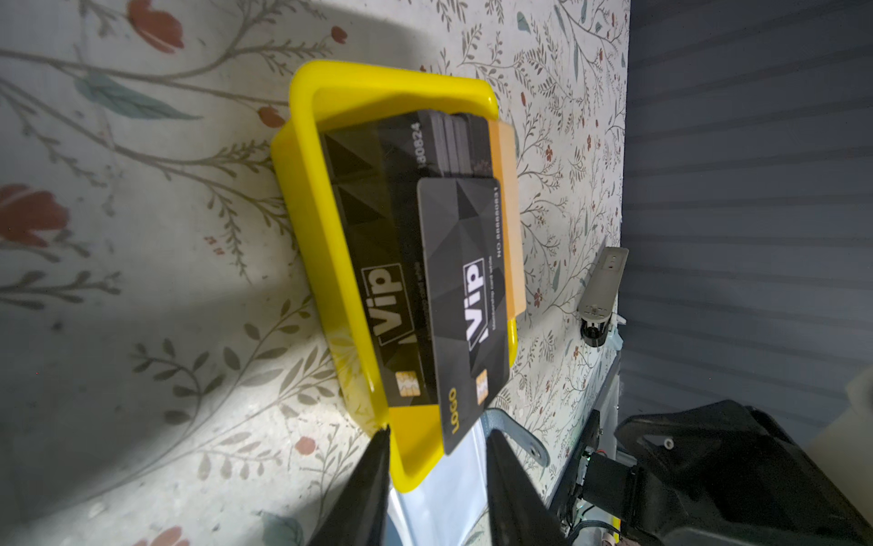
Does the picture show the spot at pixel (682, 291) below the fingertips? no
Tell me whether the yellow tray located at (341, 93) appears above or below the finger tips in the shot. above
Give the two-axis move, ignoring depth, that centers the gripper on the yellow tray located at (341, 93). 1.0 inches left, 3.6 inches up
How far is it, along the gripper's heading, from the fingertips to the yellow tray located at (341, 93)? 1.2 inches
